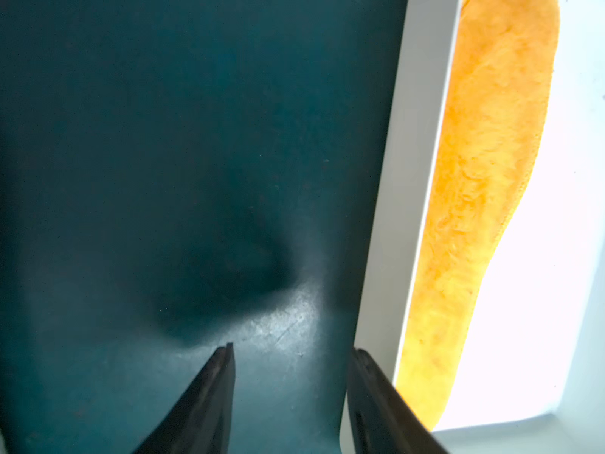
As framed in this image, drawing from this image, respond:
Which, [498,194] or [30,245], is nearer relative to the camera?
[30,245]

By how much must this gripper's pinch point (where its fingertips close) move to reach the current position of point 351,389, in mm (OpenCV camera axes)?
(21, 6, -3)

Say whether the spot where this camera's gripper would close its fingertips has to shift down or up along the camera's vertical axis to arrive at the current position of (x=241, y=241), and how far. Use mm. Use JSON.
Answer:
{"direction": "up", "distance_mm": 43}

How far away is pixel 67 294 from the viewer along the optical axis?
9.8cm

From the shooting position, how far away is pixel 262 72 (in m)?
0.103

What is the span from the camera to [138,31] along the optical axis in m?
0.090

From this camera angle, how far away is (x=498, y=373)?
6.31 inches

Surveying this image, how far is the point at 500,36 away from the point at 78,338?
216mm

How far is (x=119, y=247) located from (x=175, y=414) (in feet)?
0.219

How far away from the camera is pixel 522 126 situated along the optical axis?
0.390 feet

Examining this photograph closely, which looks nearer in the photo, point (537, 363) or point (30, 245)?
point (30, 245)

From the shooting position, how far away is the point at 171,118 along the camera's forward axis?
97mm

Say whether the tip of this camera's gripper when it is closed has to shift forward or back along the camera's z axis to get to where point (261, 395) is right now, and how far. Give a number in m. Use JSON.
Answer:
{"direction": "forward", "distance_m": 0.031}

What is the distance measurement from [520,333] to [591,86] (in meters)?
0.137

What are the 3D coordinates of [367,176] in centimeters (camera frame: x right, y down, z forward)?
(3.1, -2.3, 12.2)

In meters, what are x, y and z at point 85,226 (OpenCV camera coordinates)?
(-0.085, 0.000, 0.096)

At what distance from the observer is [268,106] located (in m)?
0.106

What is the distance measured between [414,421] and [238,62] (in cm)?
12.4

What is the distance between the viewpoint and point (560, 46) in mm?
134

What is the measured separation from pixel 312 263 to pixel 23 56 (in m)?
0.130

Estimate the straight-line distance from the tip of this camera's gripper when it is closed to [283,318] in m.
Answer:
0.029

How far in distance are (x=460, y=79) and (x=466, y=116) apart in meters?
0.015

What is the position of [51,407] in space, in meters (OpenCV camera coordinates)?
(-0.105, 0.071, 0.104)

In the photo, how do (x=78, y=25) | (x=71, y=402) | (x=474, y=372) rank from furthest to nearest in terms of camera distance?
1. (x=474, y=372)
2. (x=71, y=402)
3. (x=78, y=25)

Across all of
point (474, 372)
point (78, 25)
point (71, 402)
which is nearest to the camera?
point (78, 25)

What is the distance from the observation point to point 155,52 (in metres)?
0.092
